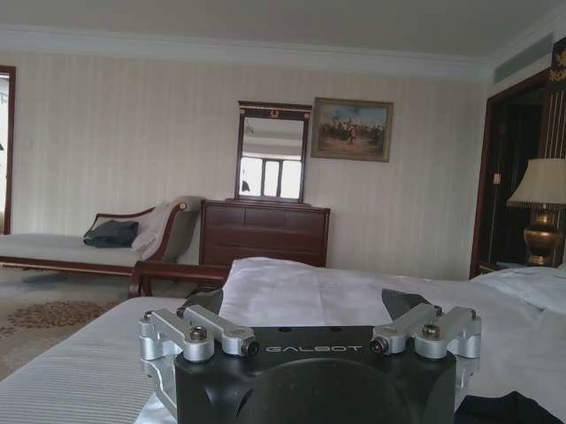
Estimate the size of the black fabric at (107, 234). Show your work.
Real size ≈ 45.1 cm
Opposite edges: (86, 234), (136, 234)
Size in the image = 136 - 86 = 50 px
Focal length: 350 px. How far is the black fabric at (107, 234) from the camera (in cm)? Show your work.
Distance = focal length · real size / size in the image = 350 · 45.1 / 50 = 315.7 cm
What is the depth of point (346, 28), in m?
3.120
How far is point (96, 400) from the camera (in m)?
0.795
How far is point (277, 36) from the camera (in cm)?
336.6
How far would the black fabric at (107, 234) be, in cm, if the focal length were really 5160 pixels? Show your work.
Distance = focal length · real size / size in the image = 5160 · 45.1 / 50 = 4654.3 cm
